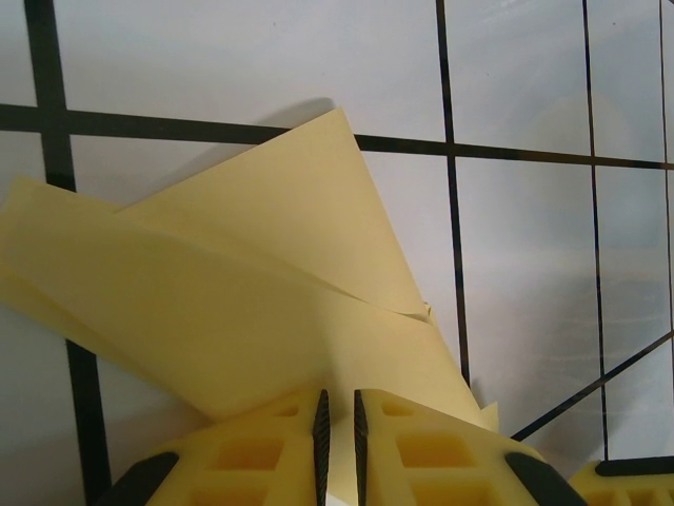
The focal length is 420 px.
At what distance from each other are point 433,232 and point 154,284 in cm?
7.7

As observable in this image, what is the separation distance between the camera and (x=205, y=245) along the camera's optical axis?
0.079 metres

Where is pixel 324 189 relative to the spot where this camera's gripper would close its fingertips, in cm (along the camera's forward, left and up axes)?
(0.3, 0.4, 4.9)

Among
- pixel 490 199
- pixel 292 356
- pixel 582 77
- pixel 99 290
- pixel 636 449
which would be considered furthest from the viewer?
pixel 636 449

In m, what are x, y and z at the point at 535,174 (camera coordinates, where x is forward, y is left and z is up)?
(0.154, -0.075, 0.030)

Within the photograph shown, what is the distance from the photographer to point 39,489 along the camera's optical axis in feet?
0.213

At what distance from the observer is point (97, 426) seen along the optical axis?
7.0cm

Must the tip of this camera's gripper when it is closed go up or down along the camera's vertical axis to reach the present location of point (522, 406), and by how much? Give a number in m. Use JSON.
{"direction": "down", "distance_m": 0.020}

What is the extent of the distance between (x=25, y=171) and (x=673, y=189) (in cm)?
31.6

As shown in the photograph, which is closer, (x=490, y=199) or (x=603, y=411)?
(x=490, y=199)

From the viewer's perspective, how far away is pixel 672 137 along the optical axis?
25.0 cm

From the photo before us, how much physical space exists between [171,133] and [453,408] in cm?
10.4

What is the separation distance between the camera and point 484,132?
5.33 inches

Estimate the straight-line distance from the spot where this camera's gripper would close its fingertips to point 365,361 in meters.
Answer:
0.013

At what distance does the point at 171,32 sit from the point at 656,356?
0.282 meters

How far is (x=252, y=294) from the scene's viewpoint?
0.085m

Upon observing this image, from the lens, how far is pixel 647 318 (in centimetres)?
22.4

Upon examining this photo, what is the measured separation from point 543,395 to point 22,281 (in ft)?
0.546

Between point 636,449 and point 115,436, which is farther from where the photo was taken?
point 636,449

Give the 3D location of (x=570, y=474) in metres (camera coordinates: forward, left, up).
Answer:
(0.171, -0.097, -0.091)

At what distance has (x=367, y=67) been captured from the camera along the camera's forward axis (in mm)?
105

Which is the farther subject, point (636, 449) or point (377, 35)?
point (636, 449)

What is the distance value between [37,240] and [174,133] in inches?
1.16

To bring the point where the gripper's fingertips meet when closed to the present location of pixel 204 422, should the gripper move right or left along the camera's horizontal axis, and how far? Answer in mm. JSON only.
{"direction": "left", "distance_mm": 27}

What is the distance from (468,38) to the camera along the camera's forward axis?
130mm

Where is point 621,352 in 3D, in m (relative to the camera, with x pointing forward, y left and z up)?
(0.203, -0.141, -0.048)

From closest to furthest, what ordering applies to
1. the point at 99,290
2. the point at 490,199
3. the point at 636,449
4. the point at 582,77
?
the point at 99,290 < the point at 490,199 < the point at 582,77 < the point at 636,449
